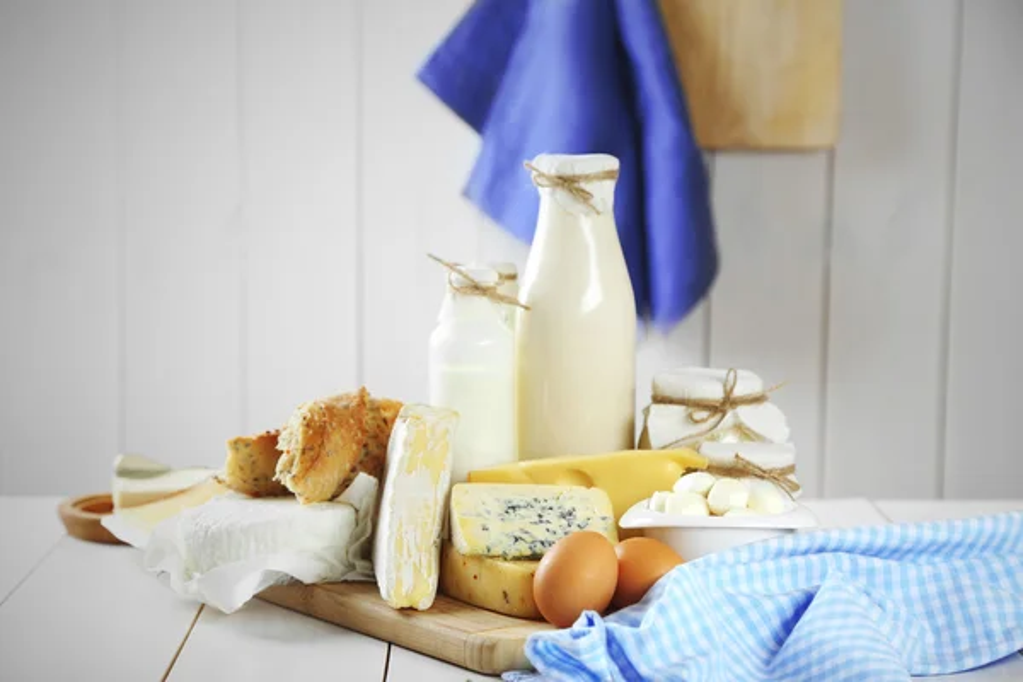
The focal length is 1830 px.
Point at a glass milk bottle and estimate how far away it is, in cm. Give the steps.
Pixel: (575, 317)
Opposite edges: (575, 157), (575, 454)
Size in the image = 454 − 157 = 297 px
Real size ≈ 21.0 cm
Depth = focal length × real size / size in the image = 1830 × 21.0 / 297 = 129.4 cm
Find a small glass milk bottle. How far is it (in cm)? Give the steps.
Pixel: (474, 370)
Opposite edges: (468, 268), (483, 468)
Size in the image = √((483 − 468)² + (468 − 268)²) = 201 px
Real size ≈ 13.8 cm
Depth = focal length × real size / size in the image = 1830 × 13.8 / 201 = 125.6 cm
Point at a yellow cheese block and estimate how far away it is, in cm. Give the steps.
Pixel: (602, 473)
Opposite edges: (469, 476), (706, 466)
Size in the image = √((706 − 469)² + (476 − 466)²) = 237 px
Real size ≈ 16.2 cm
Depth = focal length × real size / size in the image = 1830 × 16.2 / 237 = 125.1 cm
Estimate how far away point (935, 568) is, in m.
1.15
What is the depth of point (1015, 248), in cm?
165.2
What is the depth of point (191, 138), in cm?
163.4
